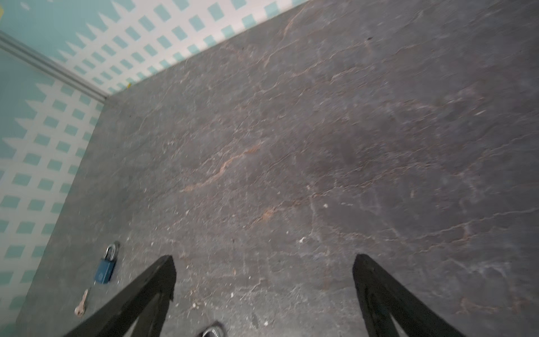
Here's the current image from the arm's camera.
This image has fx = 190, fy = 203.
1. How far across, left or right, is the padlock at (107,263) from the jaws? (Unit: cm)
29.5 left
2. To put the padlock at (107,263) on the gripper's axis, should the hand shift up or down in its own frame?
down
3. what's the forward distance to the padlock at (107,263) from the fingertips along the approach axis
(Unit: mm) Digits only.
178
